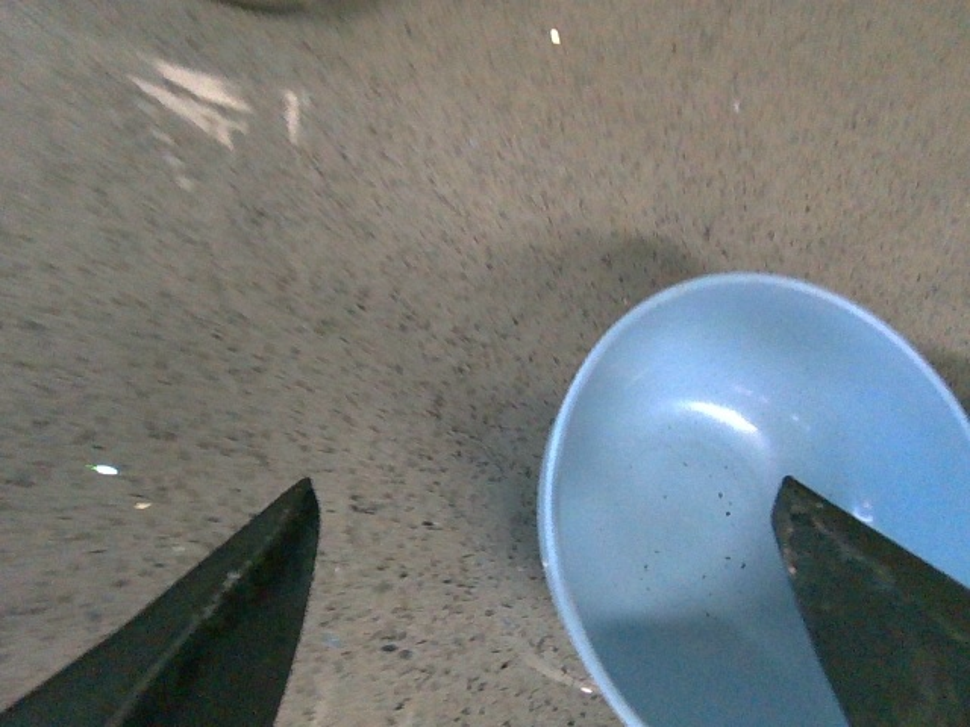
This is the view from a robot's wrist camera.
- For alignment with the blue bowl near column 738, row 382, would you move the gripper left or right?
- Right
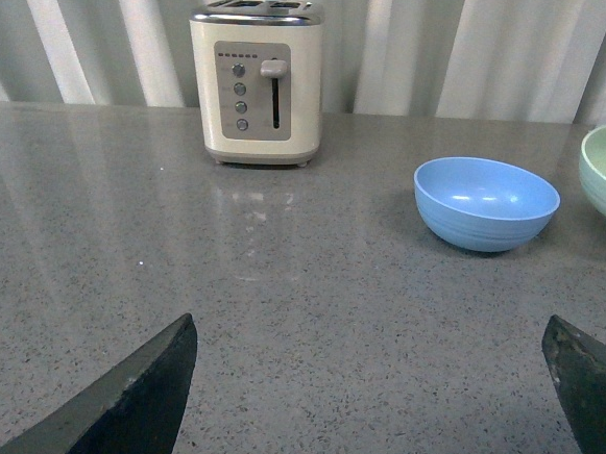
- For alignment with the blue bowl near column 486, row 205, would you move the gripper left or right?
- Right
